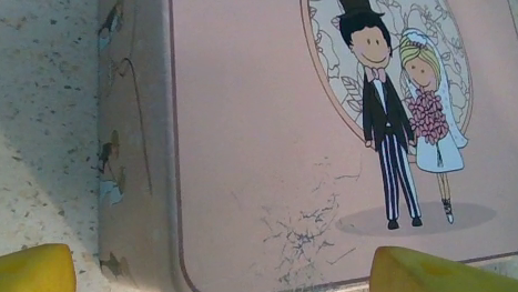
<question>Where along the depth axis is the pink box seen at column 317, row 102, counting from the camera in centimetres?</question>
<answer>16.7 centimeters</answer>
<question>Work out how far left or right the pink box seen at column 317, row 102 is from the claw. Answer in centimetres.</question>
<answer>Right 3.7 centimeters</answer>
